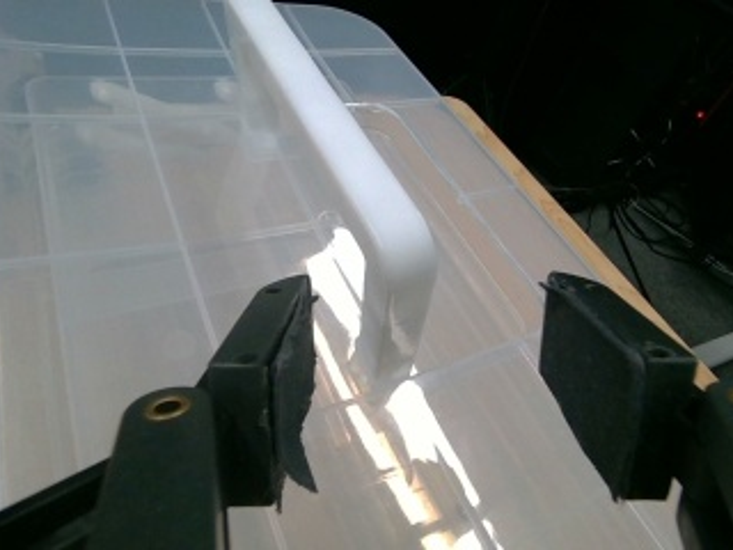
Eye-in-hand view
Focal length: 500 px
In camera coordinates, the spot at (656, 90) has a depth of 130.9 centimetres.
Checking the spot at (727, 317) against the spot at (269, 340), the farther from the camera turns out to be the spot at (727, 317).
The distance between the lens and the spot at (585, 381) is 8.4 centimetres.
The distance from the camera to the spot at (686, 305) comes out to 146.9 centimetres.
